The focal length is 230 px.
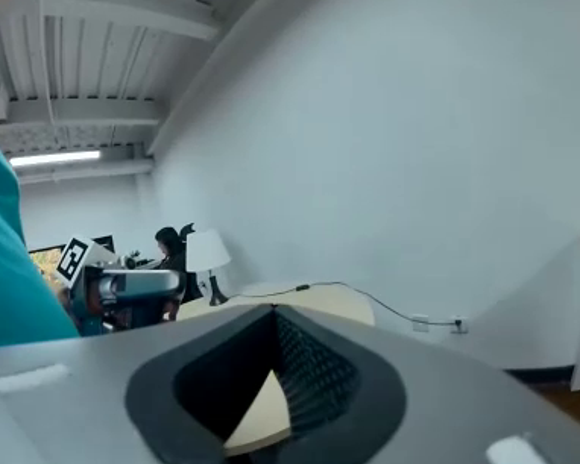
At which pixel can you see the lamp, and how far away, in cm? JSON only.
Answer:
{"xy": [204, 252], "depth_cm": 114.5}

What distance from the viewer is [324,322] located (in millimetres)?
99

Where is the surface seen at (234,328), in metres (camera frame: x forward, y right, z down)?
(0.090, -0.022, 0.039)

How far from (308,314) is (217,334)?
0.042 m

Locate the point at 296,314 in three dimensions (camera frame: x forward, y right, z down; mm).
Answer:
(105, 3, 38)

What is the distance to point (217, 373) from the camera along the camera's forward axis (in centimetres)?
7.6

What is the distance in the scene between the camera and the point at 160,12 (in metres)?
1.328

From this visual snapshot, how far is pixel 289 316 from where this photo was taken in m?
0.104

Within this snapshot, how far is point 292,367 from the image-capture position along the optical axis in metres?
0.100

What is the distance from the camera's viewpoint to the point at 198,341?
7.5 cm

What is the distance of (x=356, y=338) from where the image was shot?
0.084 meters

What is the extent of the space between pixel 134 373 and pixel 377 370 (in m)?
0.069

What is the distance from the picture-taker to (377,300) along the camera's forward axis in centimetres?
139.1
